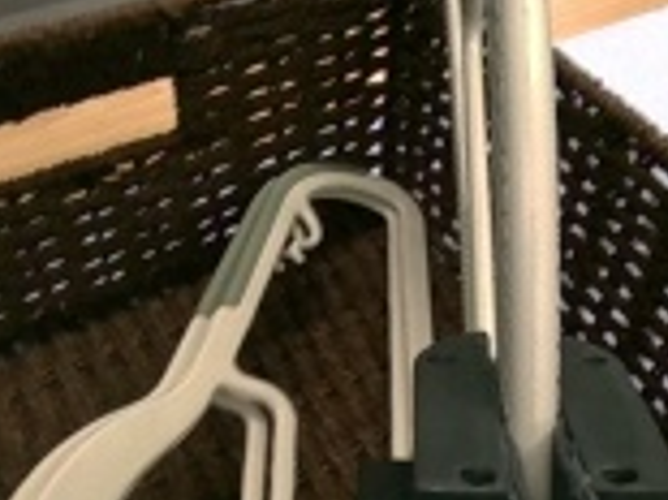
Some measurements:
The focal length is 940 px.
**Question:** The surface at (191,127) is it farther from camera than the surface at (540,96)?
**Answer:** Yes

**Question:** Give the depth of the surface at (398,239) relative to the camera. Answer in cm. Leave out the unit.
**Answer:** 38.5

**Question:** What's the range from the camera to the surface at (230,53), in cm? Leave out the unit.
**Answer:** 33.2

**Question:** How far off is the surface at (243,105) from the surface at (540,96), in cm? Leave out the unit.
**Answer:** 27.0

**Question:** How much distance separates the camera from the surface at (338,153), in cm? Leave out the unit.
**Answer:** 38.7

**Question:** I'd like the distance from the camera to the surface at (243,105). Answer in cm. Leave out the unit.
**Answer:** 34.7

